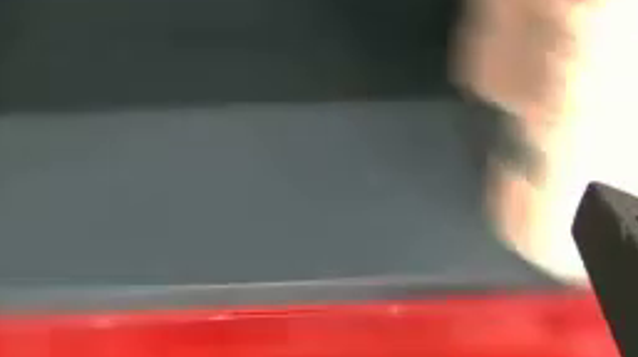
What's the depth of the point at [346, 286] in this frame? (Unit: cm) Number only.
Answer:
34.4
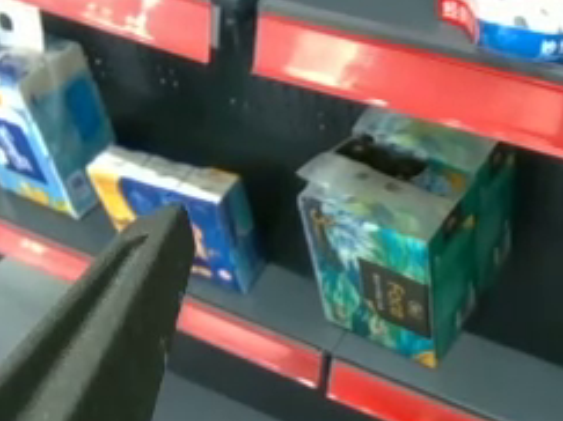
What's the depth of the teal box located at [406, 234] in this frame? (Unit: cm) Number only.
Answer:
60.8
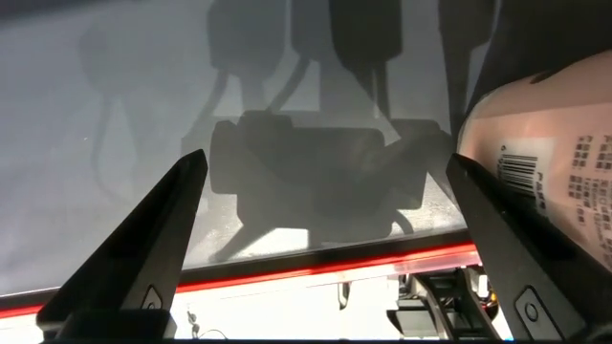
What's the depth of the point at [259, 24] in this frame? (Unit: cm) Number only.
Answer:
13.8
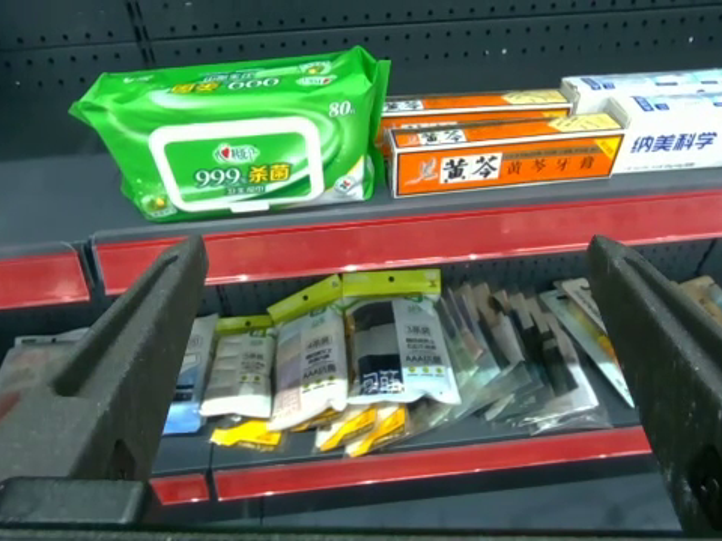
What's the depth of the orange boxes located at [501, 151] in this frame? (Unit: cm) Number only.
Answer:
41.6
